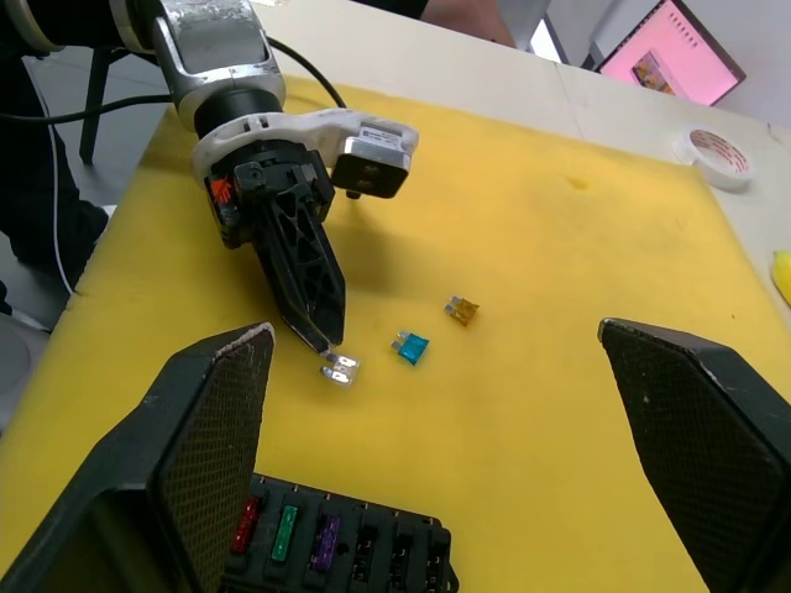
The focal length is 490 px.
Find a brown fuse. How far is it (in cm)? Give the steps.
Pixel: (462, 310)
Endpoints: (448, 300), (473, 317)
Span in the image = √((473 − 448)² + (317 − 300)²) = 30 px
Physical span ≈ 1.9 cm
Distance from the camera = focal length × physical span / span in the image = 490 × 1.9 / 30 = 31.0 cm
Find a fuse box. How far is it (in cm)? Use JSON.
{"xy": [352, 544], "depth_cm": 19.0}
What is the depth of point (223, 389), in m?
0.076
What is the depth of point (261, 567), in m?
0.176
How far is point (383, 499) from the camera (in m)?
0.230
